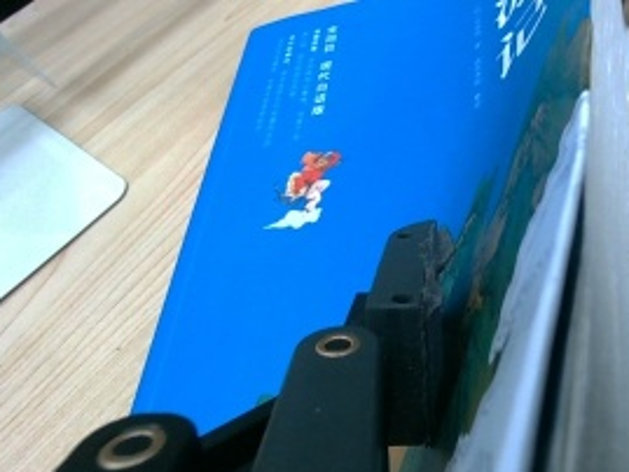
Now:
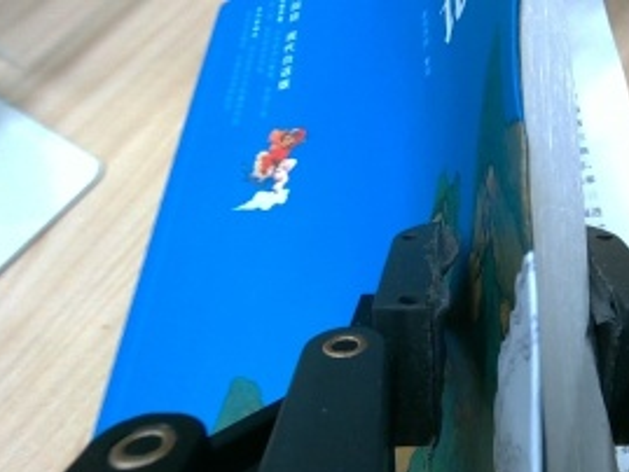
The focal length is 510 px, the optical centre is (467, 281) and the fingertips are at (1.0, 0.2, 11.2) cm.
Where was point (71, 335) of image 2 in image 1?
[83, 355]
